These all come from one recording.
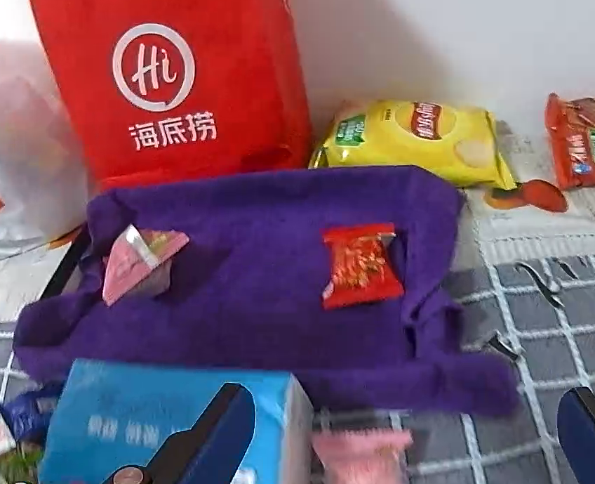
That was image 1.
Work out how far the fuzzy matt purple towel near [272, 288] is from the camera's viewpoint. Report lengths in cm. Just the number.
33.1
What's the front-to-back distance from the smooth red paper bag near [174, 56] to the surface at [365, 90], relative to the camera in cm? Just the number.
12.2
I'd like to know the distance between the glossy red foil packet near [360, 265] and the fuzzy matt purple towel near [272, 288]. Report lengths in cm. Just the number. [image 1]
7.1
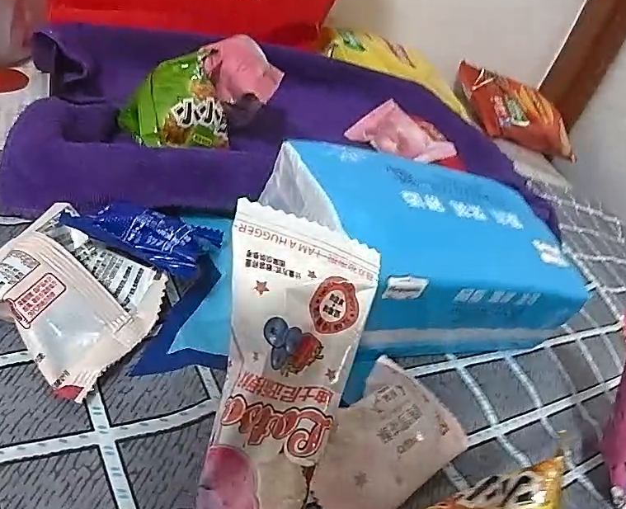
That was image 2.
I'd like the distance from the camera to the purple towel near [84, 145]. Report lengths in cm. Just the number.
19.7
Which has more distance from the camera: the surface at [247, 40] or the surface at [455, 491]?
surface at [247, 40]
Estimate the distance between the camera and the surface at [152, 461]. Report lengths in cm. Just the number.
14.6
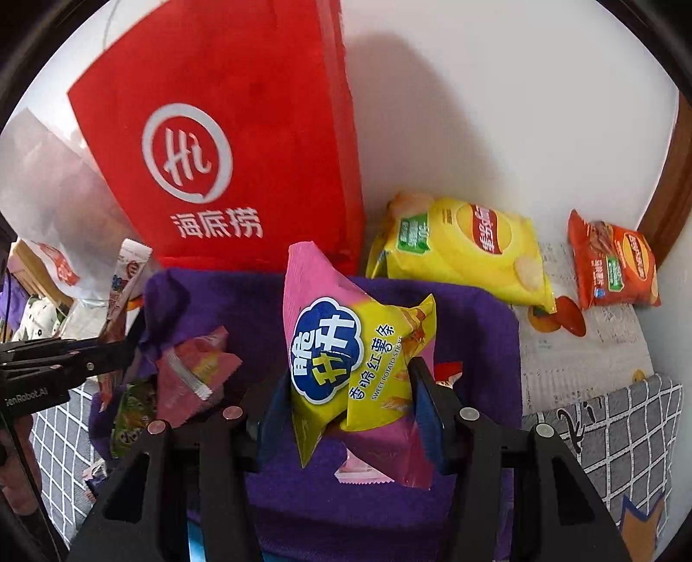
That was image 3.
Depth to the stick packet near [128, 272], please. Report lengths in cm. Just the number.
13.0
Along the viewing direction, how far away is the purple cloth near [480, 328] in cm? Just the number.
18.7
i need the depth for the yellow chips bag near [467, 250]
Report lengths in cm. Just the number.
21.6
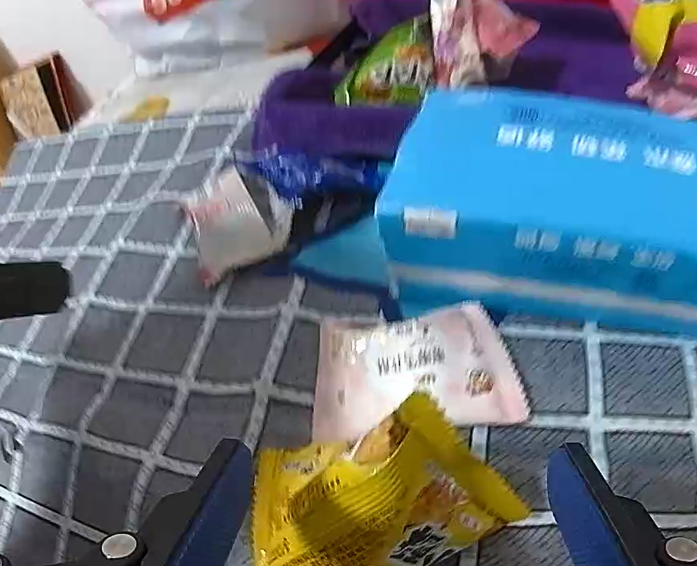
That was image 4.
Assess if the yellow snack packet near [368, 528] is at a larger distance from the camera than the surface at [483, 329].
No
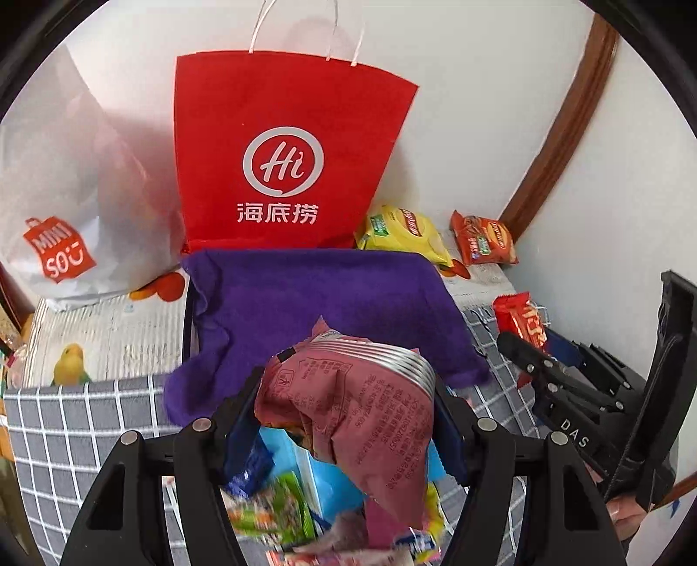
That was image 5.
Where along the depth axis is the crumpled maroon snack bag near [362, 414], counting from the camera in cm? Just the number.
7.9
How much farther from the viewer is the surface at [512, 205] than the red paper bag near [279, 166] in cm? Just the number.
30.5
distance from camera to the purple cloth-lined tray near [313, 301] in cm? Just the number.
33.6
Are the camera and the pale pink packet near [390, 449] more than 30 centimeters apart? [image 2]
No
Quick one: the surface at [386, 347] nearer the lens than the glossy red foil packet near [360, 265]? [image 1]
Yes
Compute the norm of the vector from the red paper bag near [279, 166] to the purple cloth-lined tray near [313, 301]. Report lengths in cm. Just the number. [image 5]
16.8
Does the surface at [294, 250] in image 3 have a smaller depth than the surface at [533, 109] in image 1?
Yes
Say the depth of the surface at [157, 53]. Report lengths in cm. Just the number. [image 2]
36.5
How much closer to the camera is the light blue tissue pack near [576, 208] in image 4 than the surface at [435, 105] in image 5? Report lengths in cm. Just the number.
17.7
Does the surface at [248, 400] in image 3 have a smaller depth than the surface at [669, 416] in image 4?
Yes
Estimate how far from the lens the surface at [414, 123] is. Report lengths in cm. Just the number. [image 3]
21.7
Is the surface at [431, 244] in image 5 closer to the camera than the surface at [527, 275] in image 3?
No
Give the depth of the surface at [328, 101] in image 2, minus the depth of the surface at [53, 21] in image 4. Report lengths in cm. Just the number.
-19.0
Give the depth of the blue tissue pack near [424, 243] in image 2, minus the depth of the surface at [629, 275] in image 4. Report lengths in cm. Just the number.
4.4
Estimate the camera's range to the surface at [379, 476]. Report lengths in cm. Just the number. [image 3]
13.1
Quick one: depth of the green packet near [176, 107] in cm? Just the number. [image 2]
23.4
